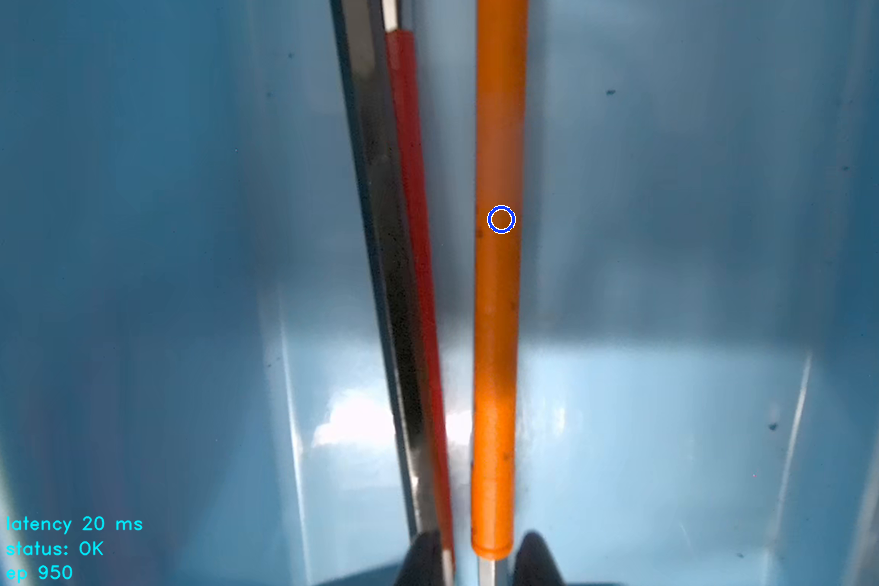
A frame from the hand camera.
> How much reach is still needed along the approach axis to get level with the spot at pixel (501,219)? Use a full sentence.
Moving straight along its axis, the tool tip reaches the level of the spot at pixel (501,219) after 1.8 inches.
